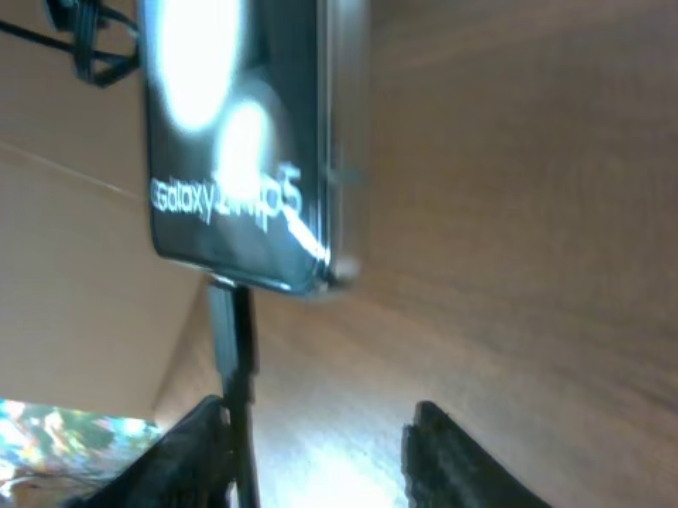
Seen from the camera, pixel x=575, y=414 lies at a depth of 0.289 m.
Pixel x=173, y=400 appears at a camera distance of 0.816 m.
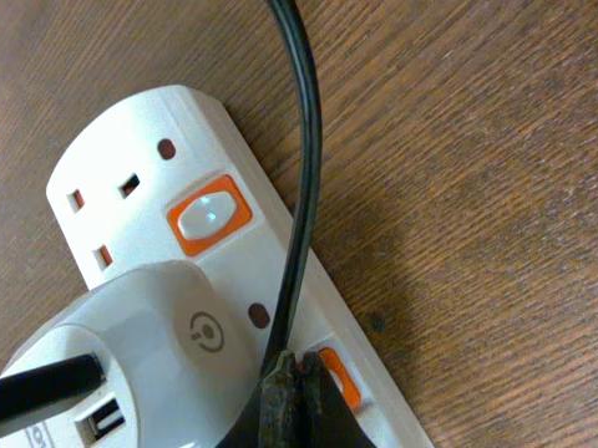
Seen from the camera, pixel x=161, y=233 lies at a depth of 0.117 m.
Pixel x=213, y=163 appears at a camera distance of 0.114 m.
